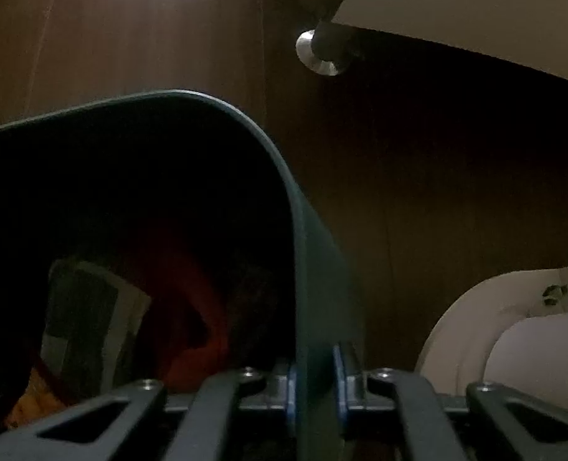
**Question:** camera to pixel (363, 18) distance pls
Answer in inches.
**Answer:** roughly 15.8 inches

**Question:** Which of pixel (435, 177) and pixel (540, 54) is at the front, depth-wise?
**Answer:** pixel (540, 54)

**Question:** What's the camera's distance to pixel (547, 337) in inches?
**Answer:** roughly 17.4 inches

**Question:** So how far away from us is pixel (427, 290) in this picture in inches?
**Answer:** roughly 21.0 inches

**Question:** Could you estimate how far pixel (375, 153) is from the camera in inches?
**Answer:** roughly 22.1 inches

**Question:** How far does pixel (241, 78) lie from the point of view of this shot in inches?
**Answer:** roughly 21.4 inches

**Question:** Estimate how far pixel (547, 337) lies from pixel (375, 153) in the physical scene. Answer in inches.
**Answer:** roughly 11.9 inches

